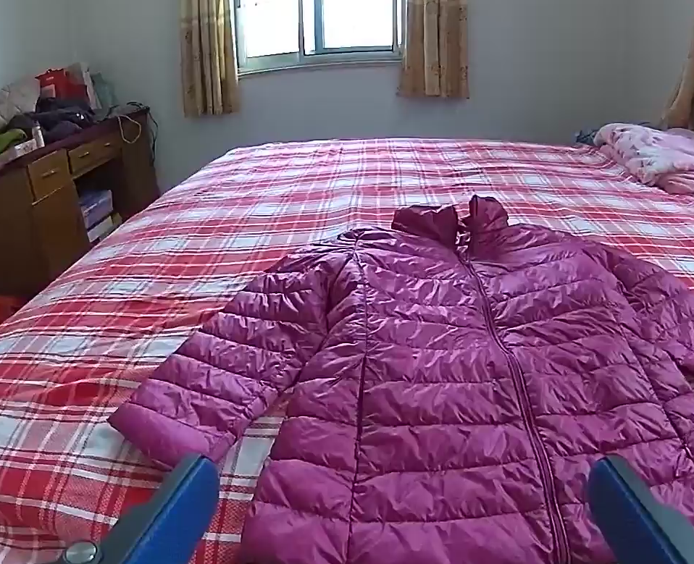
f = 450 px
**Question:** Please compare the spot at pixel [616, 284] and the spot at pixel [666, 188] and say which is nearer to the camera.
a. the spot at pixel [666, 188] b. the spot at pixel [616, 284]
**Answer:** b. the spot at pixel [616, 284]

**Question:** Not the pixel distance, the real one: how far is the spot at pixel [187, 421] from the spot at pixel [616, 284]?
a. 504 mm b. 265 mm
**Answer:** a. 504 mm

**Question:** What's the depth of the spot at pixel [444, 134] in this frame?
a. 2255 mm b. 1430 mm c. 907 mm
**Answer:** a. 2255 mm

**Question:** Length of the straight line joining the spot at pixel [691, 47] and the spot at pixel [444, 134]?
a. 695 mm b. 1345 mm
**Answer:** b. 1345 mm

